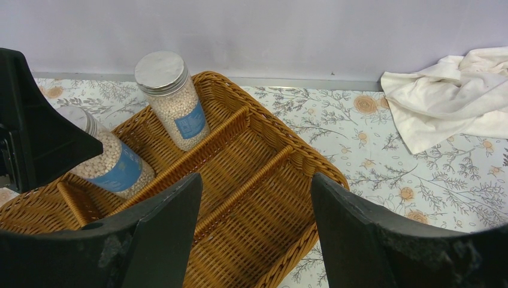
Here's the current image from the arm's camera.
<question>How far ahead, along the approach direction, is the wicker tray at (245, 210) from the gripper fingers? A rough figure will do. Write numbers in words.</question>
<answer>Three inches</answer>
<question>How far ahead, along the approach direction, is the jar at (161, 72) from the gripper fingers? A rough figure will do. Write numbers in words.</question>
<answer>Six inches</answer>
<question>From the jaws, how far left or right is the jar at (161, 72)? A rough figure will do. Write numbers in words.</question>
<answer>Four inches left</answer>
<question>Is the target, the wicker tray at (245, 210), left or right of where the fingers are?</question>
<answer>Left</answer>
